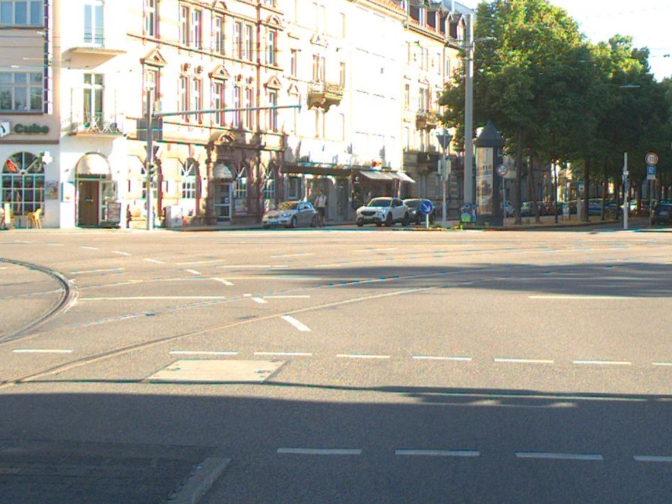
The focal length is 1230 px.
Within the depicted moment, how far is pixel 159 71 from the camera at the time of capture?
63.2 m

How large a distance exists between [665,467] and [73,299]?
11.2 meters

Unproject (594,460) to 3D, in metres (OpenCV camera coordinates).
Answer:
(1.45, 1.12, 6.86)

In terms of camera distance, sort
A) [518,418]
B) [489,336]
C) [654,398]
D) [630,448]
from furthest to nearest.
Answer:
1. [489,336]
2. [654,398]
3. [518,418]
4. [630,448]

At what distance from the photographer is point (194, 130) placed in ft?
220

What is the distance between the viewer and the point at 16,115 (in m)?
59.0

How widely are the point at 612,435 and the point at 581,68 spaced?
6254cm

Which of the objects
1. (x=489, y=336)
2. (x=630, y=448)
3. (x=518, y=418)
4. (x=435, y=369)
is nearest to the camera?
(x=630, y=448)

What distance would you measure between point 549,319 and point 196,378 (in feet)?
17.8

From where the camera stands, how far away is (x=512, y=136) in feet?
243

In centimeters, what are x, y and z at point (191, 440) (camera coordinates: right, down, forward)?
(-83, 104, 732)

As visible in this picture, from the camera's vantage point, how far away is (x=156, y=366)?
10161mm

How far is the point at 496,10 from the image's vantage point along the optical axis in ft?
228

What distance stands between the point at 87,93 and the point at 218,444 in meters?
53.9

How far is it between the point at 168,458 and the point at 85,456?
471mm

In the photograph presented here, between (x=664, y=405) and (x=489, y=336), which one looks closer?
(x=664, y=405)

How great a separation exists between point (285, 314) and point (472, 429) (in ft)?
22.1

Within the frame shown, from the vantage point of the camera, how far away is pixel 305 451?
7216 millimetres

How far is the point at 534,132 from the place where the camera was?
73616mm

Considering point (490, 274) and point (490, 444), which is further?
point (490, 274)

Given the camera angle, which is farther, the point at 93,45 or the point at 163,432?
the point at 93,45

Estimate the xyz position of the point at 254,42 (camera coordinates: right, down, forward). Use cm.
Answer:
(-481, -1185, 7348)

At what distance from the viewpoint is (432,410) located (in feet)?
27.3
